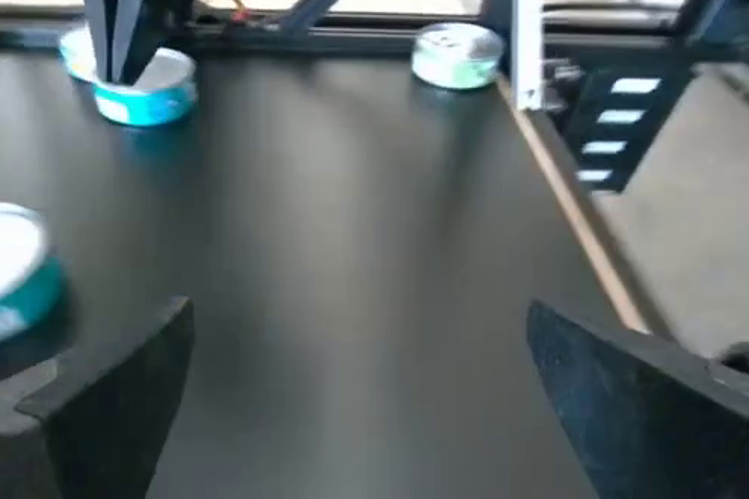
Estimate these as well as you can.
Question: After releasing the blue-labelled can at (151, 103), which way in the camera image should the wrist move to get to the silver-lidded can at (459, 47), left or right?
Answer: Right

Question: Which side edge of the image, right or left, would the blue-labelled can at (151, 103) reach if pushed sideways along the longest route out?
Answer: Right

